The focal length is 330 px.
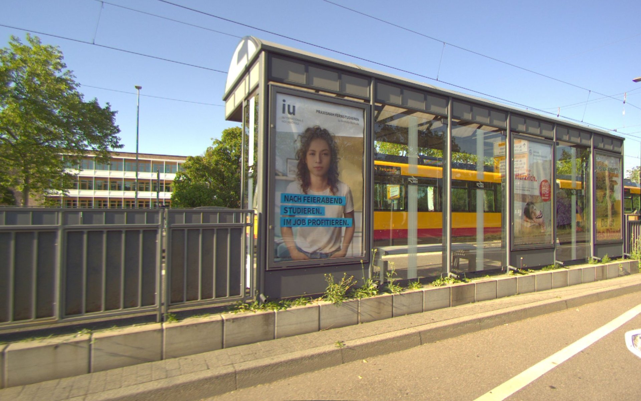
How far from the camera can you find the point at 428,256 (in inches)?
261

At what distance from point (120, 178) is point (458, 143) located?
81275mm

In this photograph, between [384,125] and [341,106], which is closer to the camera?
[341,106]

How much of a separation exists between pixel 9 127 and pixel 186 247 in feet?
84.5

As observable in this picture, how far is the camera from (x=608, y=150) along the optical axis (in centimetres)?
709

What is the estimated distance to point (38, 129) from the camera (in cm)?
1991

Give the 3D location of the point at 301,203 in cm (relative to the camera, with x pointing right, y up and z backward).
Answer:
(-23, -1, -363)

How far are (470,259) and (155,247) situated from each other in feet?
15.2

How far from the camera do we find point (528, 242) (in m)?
5.71

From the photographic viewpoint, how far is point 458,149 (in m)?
7.55

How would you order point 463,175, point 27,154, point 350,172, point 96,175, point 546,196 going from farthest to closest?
1. point 96,175
2. point 27,154
3. point 463,175
4. point 546,196
5. point 350,172

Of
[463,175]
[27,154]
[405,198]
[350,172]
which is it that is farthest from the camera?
[27,154]

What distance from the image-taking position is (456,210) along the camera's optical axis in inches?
539

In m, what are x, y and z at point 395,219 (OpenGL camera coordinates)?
(2.69, -0.59, -12.18)

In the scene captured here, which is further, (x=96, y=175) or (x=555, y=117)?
(x=96, y=175)

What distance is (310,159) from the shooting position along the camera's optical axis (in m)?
3.64

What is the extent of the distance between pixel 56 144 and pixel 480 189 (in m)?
25.2

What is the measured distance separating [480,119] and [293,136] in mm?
3186

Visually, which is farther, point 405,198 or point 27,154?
point 27,154

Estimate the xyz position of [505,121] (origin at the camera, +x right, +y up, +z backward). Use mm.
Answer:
(2966, 1266, -5340)

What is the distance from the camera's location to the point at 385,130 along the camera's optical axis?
6.49m

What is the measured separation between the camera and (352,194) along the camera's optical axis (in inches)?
153

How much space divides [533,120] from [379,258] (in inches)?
150
